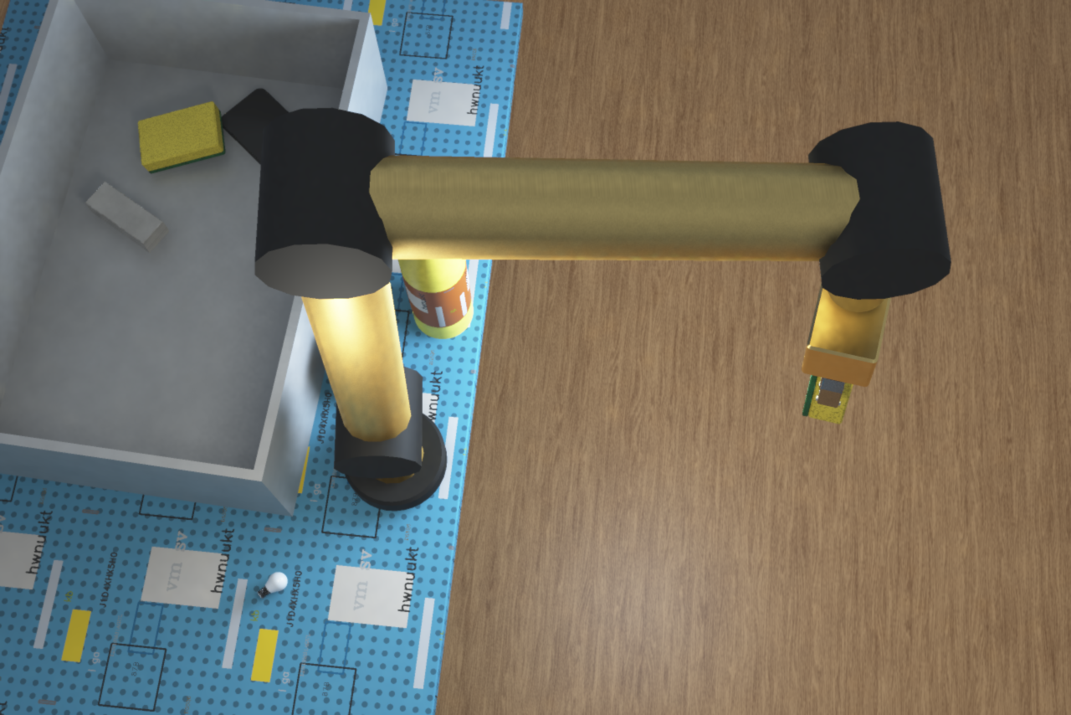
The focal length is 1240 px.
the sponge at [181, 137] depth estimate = 1.63 metres
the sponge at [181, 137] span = 0.11 metres
